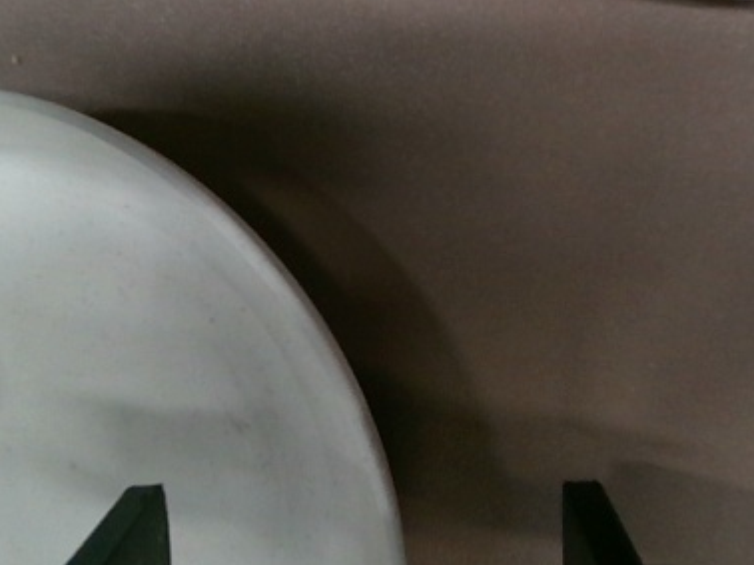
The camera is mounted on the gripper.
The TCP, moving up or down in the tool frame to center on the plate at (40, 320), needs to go 1.2 inches up.
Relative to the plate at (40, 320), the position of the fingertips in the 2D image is lower.
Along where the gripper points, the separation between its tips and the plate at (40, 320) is 1.4 inches.
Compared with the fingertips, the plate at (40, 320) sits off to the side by 3.3 inches to the left.
